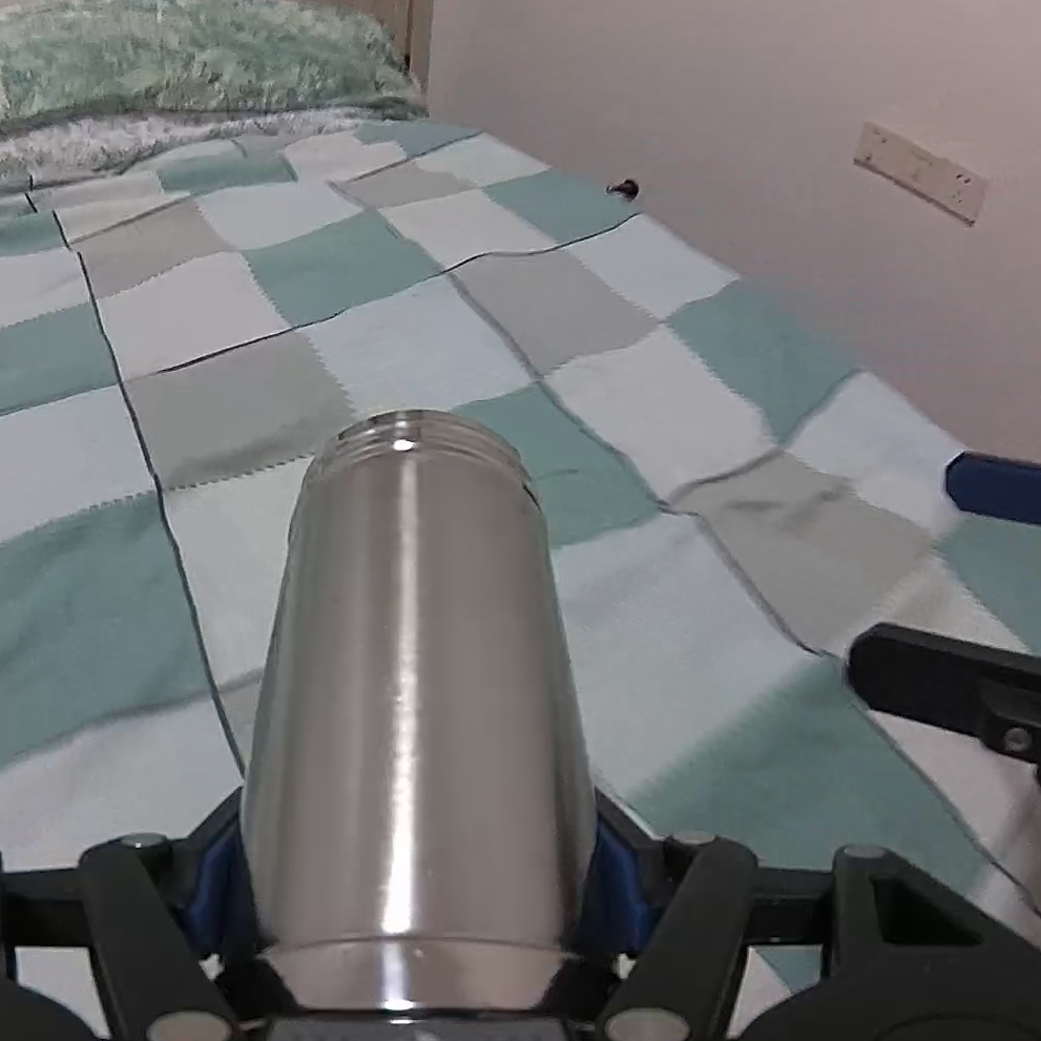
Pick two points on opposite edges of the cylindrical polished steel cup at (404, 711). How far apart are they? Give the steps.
Actual size: about 5.3 cm
Endpoints: (256, 711), (579, 711)
Apparent size = 579 - 256 = 323 px
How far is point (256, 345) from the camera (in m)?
0.40
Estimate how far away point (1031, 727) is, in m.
0.11
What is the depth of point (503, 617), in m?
0.13
